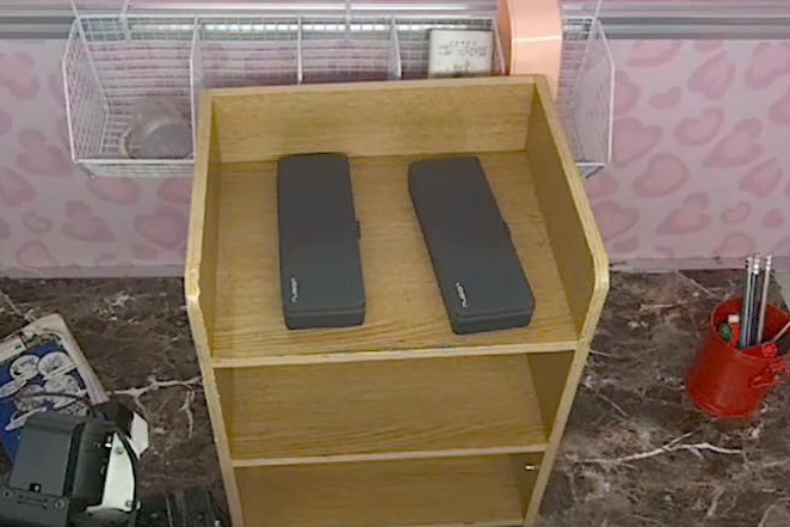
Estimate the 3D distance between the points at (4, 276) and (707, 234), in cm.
98.8
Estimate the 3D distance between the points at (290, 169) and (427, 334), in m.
0.23
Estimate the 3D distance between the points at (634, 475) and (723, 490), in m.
0.10
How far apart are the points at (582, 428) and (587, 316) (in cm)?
39.2
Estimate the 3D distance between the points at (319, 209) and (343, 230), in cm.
4.2
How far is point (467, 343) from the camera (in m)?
0.73
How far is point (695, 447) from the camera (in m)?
1.05
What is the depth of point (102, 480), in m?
0.63
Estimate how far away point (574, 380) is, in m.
0.77
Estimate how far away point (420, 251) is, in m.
0.80
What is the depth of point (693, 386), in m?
1.10
